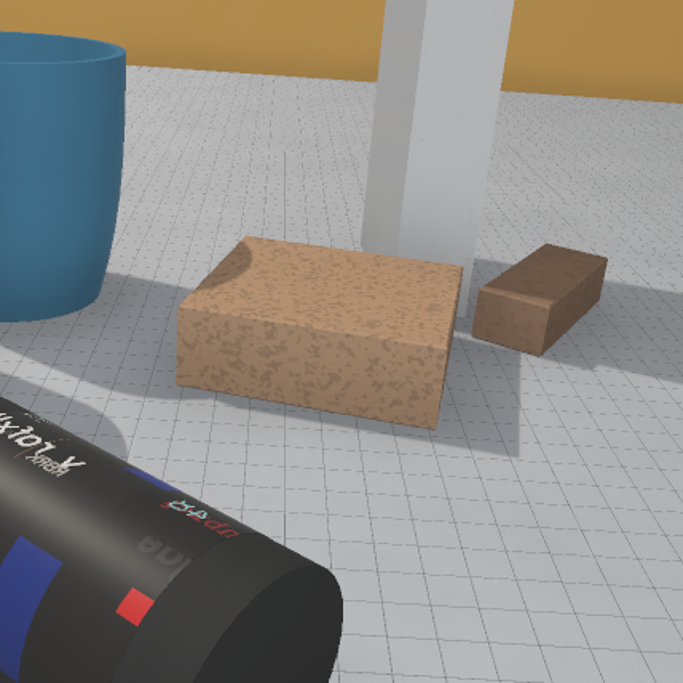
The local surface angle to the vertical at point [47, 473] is 83°.
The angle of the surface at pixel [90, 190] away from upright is 5°.
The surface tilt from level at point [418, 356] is 90°.
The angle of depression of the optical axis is 24°.
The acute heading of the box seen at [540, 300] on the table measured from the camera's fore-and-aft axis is 28°.
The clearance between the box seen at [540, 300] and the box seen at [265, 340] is 0.8 cm.
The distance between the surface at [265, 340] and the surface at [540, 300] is 13.3 cm.
